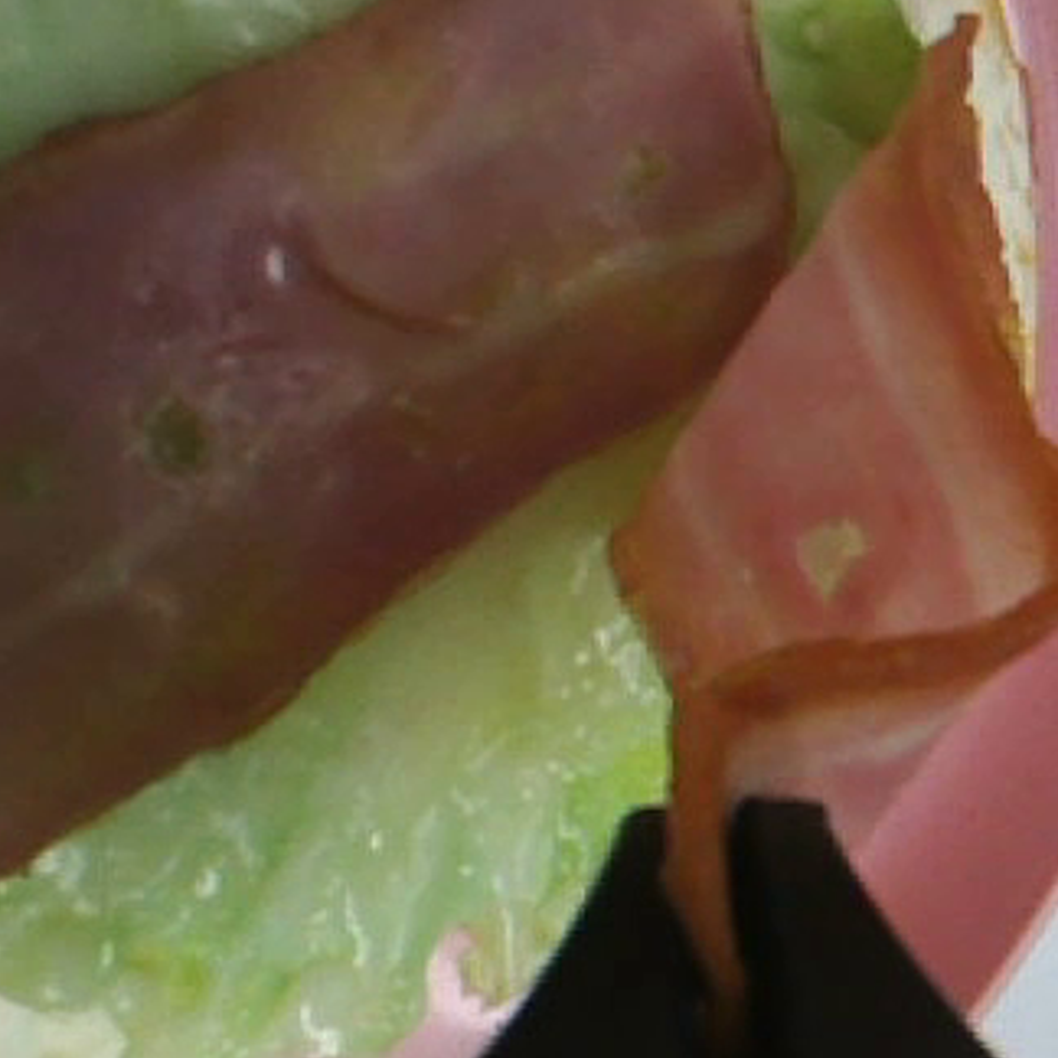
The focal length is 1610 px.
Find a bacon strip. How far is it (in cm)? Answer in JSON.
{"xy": [53, 471], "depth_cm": 11.6}
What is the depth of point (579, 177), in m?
0.14
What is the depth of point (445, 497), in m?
0.14
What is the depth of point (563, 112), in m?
0.13
